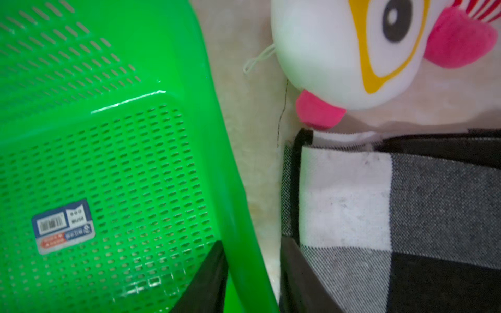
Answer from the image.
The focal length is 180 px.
[request] how to center the jaws on the basket @ (121,149)? left or right, up or down, how much
I need it in centimetres. No need to be exact.
[reply] Slide 13 cm left and 2 cm up.
[request] Is the grey checked scarf @ (406,202) to the gripper's left or to its right?
[reply] I'm going with right.
[request] How far in front of the end effector tip, along its axis, is the grey checked scarf @ (406,202), in centimetres? No need to be exact.
[reply] 6 cm more.
[request] how far forward must the claw go to be level with the basket @ (121,149)
I need it in centimetres. No need to be exact.
[reply] 9 cm or so.
